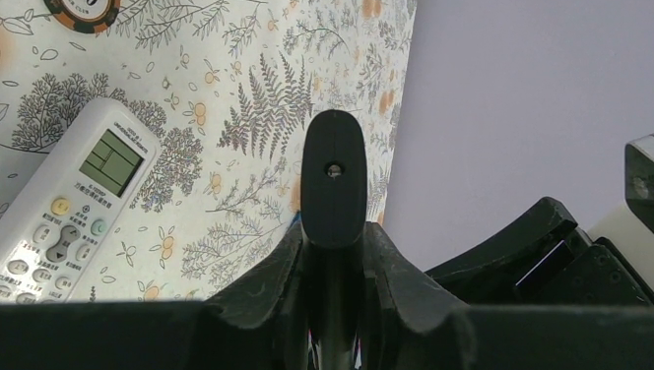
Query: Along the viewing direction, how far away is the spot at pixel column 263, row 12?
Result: 0.35 meters
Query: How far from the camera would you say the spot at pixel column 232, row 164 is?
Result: 0.35 meters
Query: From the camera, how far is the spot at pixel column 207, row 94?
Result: 0.31 meters
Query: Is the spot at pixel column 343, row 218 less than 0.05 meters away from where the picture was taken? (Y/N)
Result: N
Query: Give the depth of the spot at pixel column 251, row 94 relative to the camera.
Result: 0.36 meters
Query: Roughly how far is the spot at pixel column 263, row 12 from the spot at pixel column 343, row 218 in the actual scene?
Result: 0.30 meters
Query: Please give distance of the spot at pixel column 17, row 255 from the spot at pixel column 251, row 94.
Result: 0.21 meters
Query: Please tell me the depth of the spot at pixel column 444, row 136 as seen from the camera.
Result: 0.79 meters
